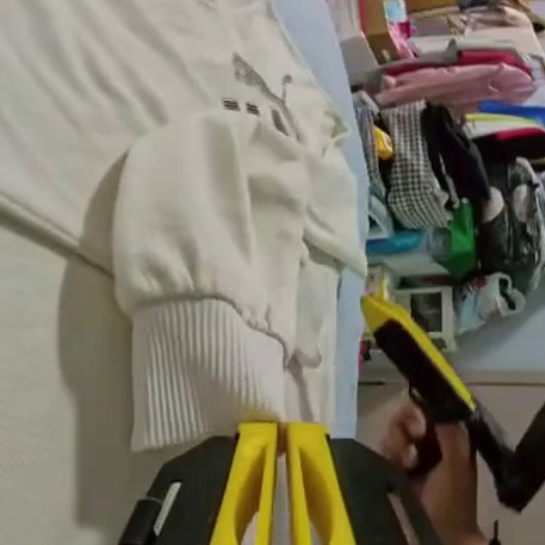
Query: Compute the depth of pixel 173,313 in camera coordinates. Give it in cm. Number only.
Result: 18.9
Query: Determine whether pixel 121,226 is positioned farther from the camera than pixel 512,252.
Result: no
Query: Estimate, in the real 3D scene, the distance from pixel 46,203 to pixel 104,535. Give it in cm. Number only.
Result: 17.1
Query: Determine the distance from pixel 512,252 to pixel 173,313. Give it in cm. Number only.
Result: 186.8
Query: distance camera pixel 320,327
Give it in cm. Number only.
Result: 40.2
